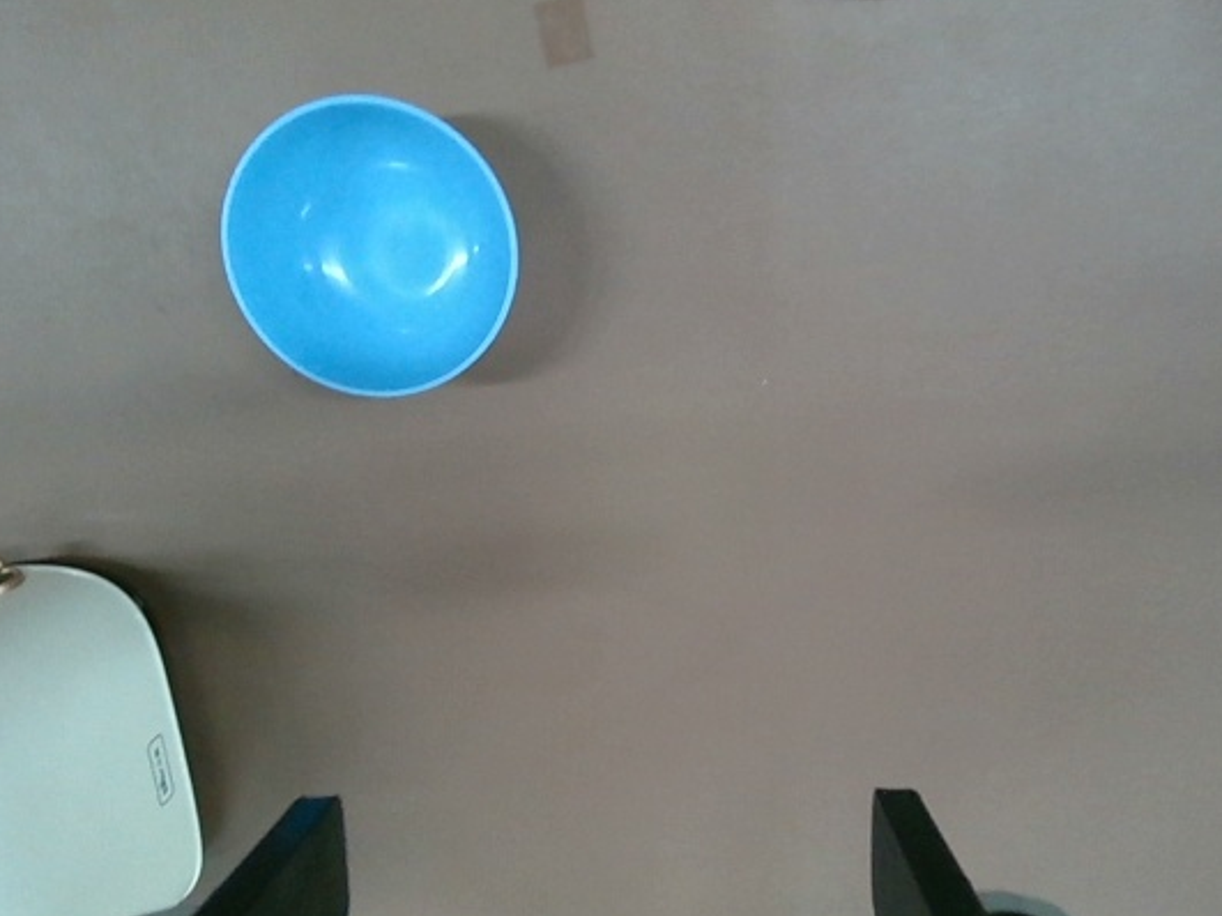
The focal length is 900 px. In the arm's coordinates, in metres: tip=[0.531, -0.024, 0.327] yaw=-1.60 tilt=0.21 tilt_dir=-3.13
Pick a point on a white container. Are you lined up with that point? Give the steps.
White container: at (49, 767)
Going straight down, the gripper lands at: (643, 402)
Offset right in the picture ≈ -0.283 m
Offset up in the picture ≈ -0.144 m
Picture right, in the arm's axes = (cos(yaw), sin(yaw)) = (cos(-1.60), sin(-1.60)) = (-0.029, -1.000)
Picture up, in the arm's axes = (-sin(yaw), cos(yaw)) = (1.000, -0.029)
Move = offset right × picture right + offset up × picture up = -0.283 × (-0.029, -1.000) + (-0.144) × (1.000, -0.029) = (-0.136, 0.287) m
New position = tip + move = (0.531, -0.024) + (-0.136, 0.287) = (0.395, 0.263) m
Distance to move = √((-0.136)² + 0.287²) = 0.318 m
Lined up (within 0.02 m)? 0.318 ≥ 0.02, so no
